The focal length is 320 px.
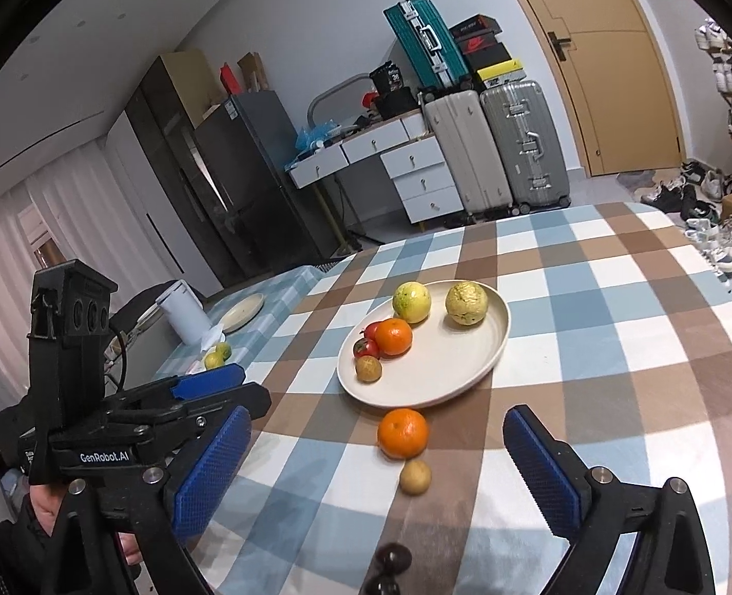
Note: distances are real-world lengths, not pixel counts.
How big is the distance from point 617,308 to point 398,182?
166.8 centimetres

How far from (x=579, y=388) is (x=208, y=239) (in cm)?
303.3

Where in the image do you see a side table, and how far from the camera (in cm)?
[275, 308], 93.7 cm

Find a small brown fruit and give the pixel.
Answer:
(415, 476)

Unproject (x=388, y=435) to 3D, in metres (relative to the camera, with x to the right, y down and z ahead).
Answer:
(0.017, 0.107, 0.228)

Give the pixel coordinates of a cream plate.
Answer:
[470,368]

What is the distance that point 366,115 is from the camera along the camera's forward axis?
1882mm

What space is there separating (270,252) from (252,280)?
1.410ft

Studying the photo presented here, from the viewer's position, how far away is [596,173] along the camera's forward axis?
1.637 meters

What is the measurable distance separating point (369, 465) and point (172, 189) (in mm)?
3086

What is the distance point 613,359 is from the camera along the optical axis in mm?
209

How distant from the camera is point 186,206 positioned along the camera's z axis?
2.508 metres

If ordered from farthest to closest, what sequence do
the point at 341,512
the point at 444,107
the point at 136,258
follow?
the point at 136,258, the point at 444,107, the point at 341,512

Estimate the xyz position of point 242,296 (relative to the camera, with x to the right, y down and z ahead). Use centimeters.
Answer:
(-51.1, -1.0, 123.7)

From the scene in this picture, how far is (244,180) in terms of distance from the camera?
2061mm

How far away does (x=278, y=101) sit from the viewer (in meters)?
2.059

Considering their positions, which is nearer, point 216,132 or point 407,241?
point 407,241

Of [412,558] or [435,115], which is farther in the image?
[435,115]

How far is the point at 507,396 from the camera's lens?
9.44 inches

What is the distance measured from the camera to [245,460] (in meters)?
0.309
